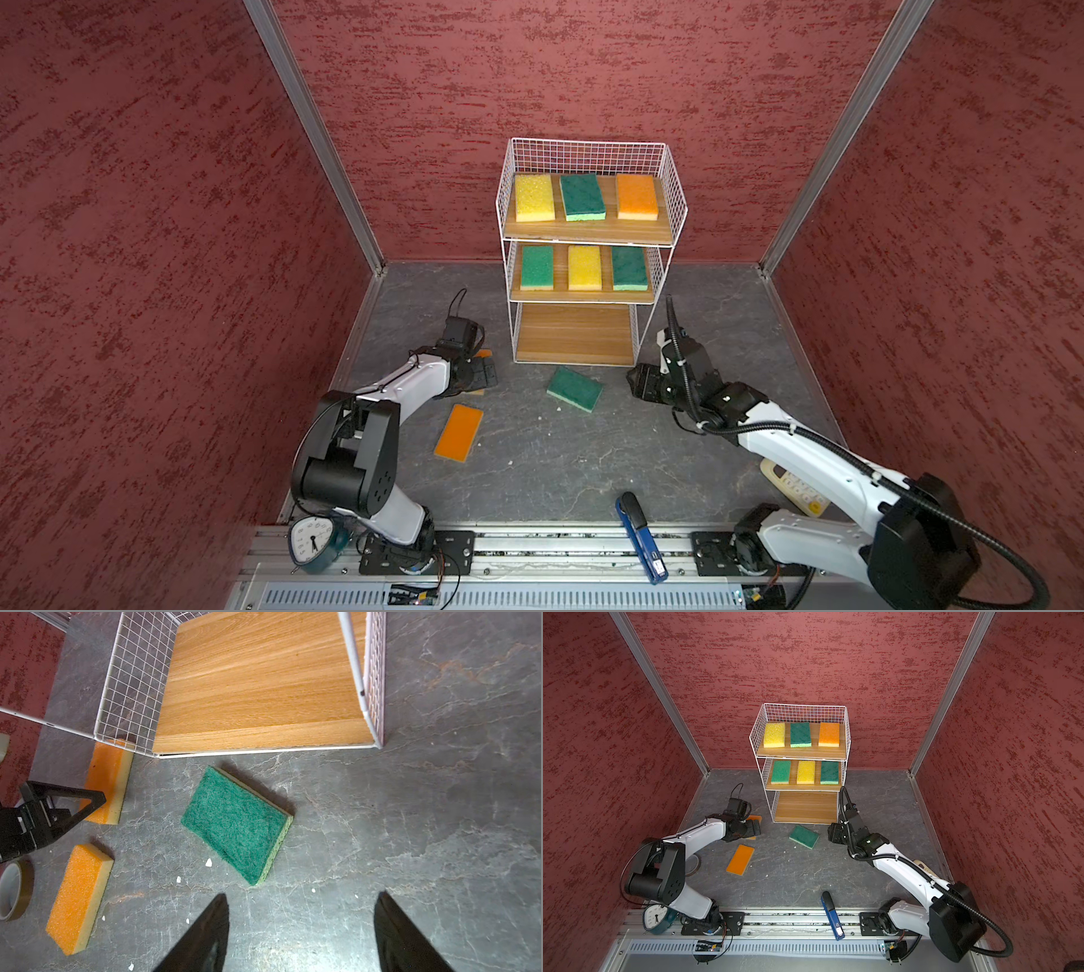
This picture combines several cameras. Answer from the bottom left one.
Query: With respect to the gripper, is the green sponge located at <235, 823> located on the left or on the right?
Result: Left.
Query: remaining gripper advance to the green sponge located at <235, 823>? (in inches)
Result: 5.3 in.
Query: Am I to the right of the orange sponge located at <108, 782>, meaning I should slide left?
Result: Yes.
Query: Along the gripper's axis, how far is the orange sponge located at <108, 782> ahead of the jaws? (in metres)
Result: 0.245 m.
